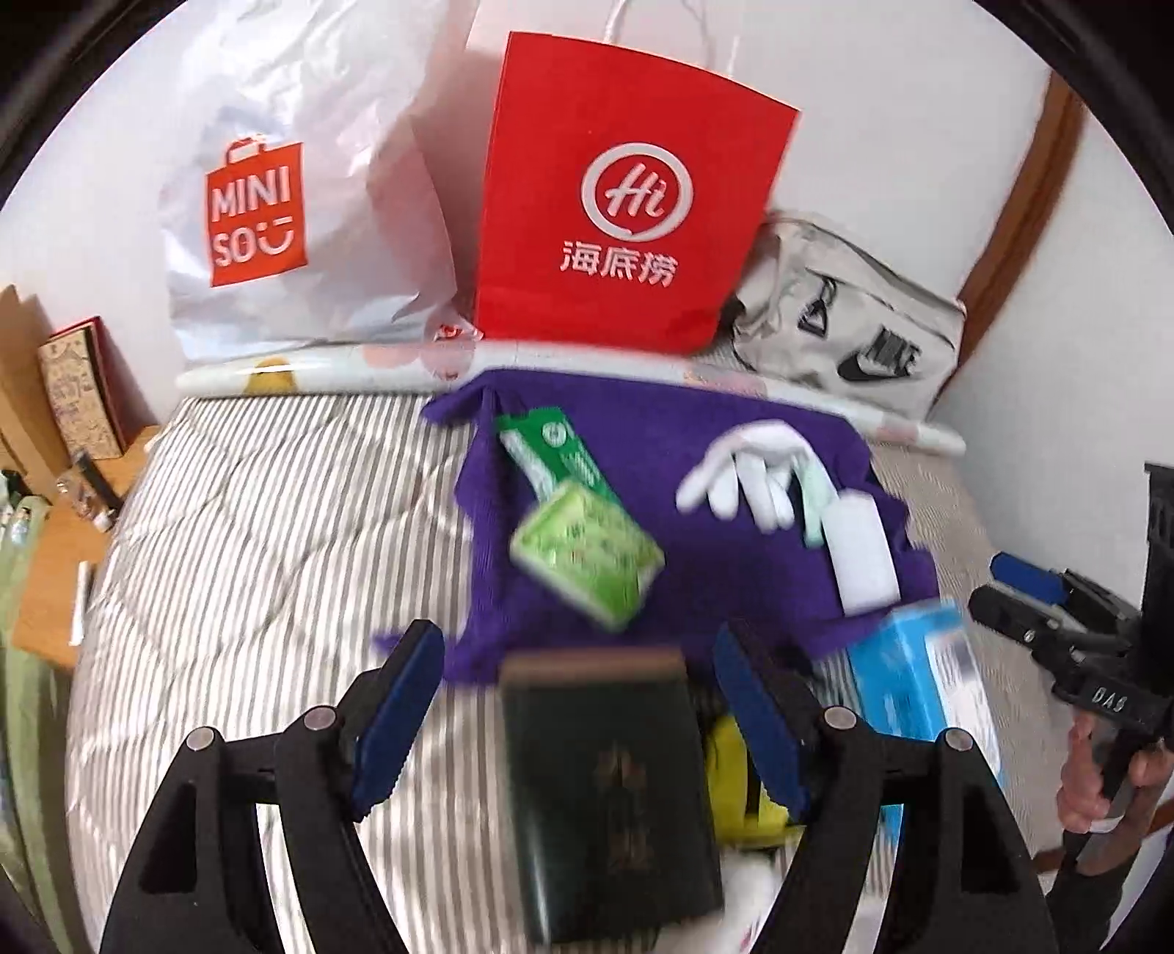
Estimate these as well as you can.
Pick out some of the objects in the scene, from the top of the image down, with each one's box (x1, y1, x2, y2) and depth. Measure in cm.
- red paper bag: [475, 32, 798, 353]; 27.6 cm
- beige nike bag: [734, 213, 965, 420]; 36.4 cm
- rolled wrapping paper: [177, 336, 966, 456]; 30.0 cm
- purple cloth: [423, 370, 938, 682]; 33.1 cm
- green snack packet: [496, 407, 620, 504]; 29.7 cm
- white glove: [676, 420, 838, 547]; 29.7 cm
- green snack packet: [510, 479, 664, 632]; 23.1 cm
- rolled wrapping paper: [823, 490, 900, 616]; 26.2 cm
- blue box: [847, 600, 1002, 840]; 19.9 cm
- yellow black object: [706, 715, 789, 848]; 17.7 cm

